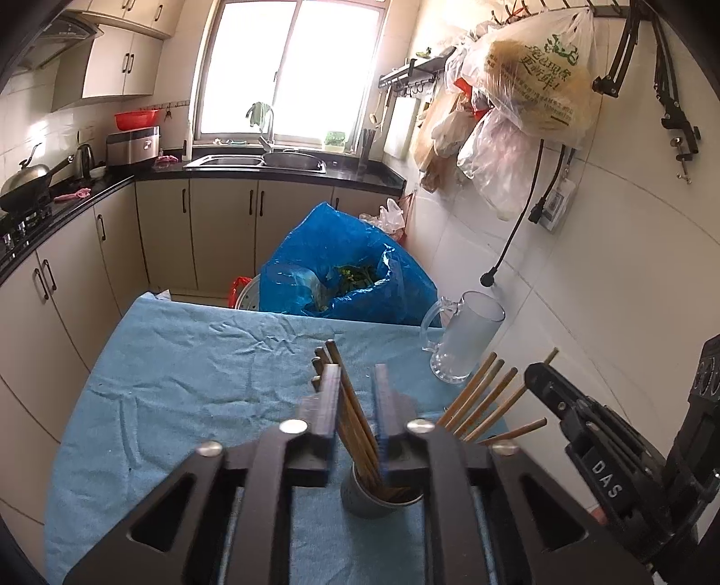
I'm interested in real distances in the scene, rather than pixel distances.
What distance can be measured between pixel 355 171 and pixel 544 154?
121.3 centimetres

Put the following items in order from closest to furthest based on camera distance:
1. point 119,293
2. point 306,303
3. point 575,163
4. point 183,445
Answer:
1. point 183,445
2. point 575,163
3. point 306,303
4. point 119,293

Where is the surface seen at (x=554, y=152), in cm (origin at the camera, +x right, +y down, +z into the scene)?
(41.7, -31.4, 41.0)

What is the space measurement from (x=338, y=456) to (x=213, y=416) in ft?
0.580

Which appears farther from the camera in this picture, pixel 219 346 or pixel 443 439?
pixel 219 346

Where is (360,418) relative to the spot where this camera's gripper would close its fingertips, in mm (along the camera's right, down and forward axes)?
(2, 64, 89)

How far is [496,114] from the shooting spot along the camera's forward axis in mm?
433

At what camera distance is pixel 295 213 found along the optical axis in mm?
1308

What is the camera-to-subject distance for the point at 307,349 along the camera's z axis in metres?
0.458

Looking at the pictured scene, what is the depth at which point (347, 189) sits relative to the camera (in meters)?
1.278

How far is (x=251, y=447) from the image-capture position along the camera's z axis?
7.2cm

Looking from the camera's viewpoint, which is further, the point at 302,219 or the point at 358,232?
the point at 302,219

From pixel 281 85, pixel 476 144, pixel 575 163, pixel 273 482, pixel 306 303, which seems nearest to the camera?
pixel 273 482

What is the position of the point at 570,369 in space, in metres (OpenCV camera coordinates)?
(0.395, 0.127, 0.390)

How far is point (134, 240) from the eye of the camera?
3.757 feet

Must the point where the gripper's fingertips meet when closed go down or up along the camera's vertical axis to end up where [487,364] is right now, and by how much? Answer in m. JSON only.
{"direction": "down", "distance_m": 0.023}

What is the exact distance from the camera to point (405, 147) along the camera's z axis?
126.0 centimetres

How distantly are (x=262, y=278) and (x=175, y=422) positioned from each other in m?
0.410

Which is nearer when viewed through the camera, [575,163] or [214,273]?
[575,163]

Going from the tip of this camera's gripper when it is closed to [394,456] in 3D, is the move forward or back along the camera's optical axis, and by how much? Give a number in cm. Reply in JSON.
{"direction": "back", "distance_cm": 6.1}

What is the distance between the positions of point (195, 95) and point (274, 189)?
108.4 cm

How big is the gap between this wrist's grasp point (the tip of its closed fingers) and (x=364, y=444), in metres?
0.126

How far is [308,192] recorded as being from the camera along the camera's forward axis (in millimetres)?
1258

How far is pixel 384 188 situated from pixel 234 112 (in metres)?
1.230

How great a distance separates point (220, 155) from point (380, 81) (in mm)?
1124

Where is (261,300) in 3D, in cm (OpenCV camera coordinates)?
(-23.0, -0.2, 63.6)

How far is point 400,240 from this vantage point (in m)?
1.241
